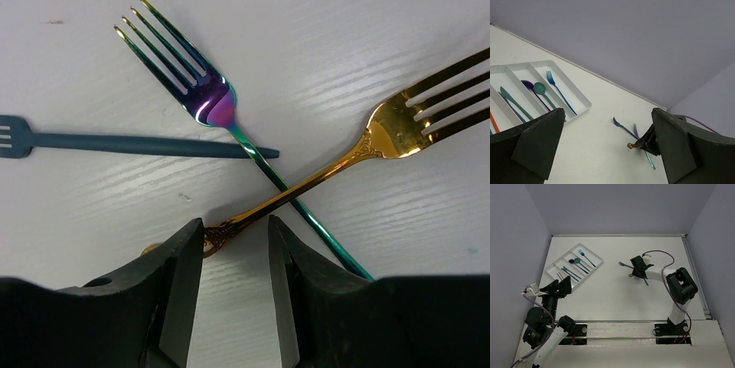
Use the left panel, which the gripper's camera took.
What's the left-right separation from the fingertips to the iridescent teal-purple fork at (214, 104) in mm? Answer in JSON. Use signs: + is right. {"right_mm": -10}
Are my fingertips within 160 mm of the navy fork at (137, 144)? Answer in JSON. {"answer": true}
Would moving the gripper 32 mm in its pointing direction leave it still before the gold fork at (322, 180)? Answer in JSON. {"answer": false}
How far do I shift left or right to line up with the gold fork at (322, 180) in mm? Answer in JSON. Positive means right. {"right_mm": 41}
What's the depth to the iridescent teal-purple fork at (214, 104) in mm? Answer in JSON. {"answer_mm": 145}
